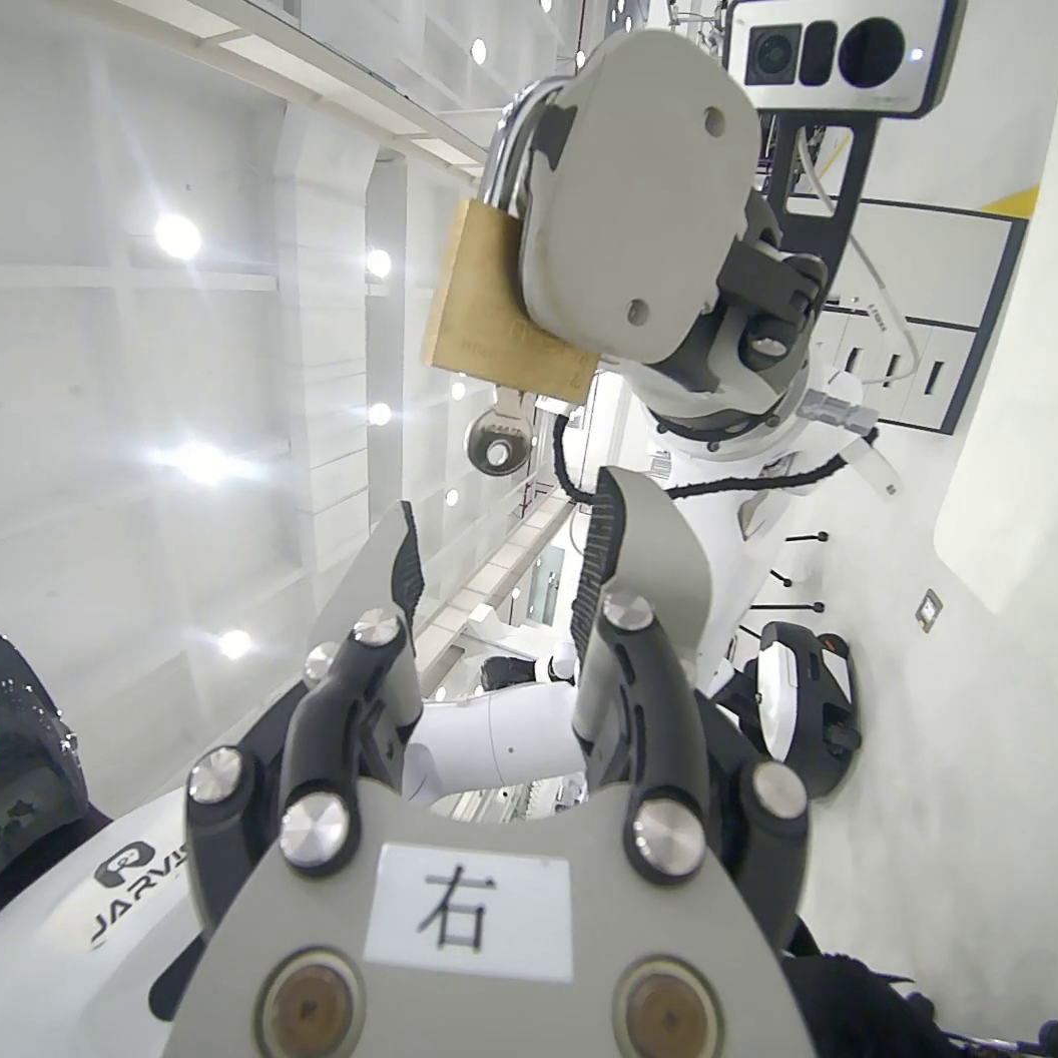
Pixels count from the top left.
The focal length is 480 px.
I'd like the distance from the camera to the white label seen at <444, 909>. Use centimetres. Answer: About 5 centimetres.
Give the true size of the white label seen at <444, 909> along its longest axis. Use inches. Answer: About 1 inch.
